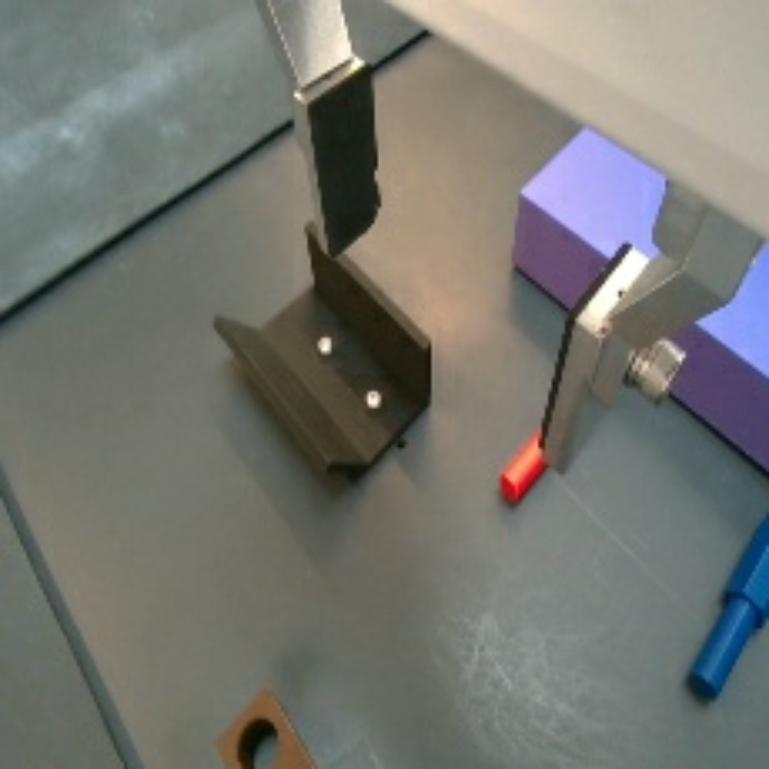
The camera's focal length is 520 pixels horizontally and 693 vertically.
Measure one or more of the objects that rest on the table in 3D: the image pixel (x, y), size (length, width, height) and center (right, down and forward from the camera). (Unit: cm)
1. red cylinder: [526, 466], [3.5, 1.7, 1.8], [8.8, 4.8, 31.9] cm
2. black metal bracket: [346, 372], [11.9, 8.7, 4.8], [-4.1, -0.5, 35.1] cm

